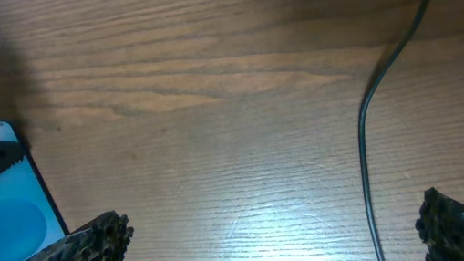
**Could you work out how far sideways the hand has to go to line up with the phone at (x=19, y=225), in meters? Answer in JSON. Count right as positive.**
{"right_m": -0.212}

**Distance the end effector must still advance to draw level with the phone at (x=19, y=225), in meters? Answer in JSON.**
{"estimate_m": 0.122}

